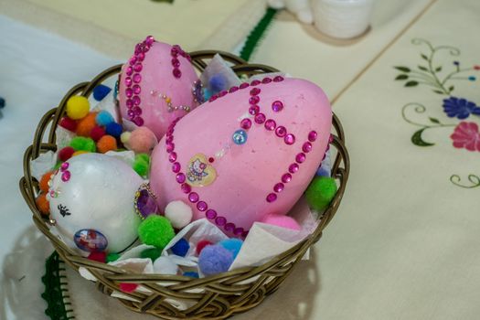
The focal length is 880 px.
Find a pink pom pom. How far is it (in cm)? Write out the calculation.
Position in the image: (281, 221)
Edges: (262, 218), (299, 226)
Size in the image = sqrt((299 - 262)**2 + (226 - 218)**2) = 38 px
Physical size ~ 2.5 cm
Depth = focal length * physical size / size in the image = 880 * 2.5 / 38 = 57.9 cm
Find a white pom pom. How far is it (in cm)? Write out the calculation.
Position in the image: (178, 214)
Edges: (166, 205), (189, 222)
Size in the image = sqrt((189 - 166)**2 + (222 - 205)**2) = 29 px
Physical size ~ 2.0 cm
Depth = focal length * physical size / size in the image = 880 * 2.0 / 29 = 60.7 cm
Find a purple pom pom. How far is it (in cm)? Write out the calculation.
Position in the image: (215, 260)
Edges: (198, 263), (232, 255)
Size in the image = sqrt((232 - 198)**2 + (263 - 255)**2) = 35 px
Physical size ~ 2.2 cm
Depth = focal length * physical size / size in the image = 880 * 2.2 / 35 = 55.3 cm
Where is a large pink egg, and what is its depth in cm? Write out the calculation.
Position in the image: (245, 152)
Edges: (157, 199), (329, 106)
Size in the image = sqrt((329 - 157)**2 + (199 - 106)**2) = 196 px
Physical size ~ 13.3 cm
Depth = focal length * physical size / size in the image = 880 * 13.3 / 196 = 59.7 cm
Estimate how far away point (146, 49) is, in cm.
66.3
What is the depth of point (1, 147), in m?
0.733
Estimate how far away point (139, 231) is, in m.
0.587
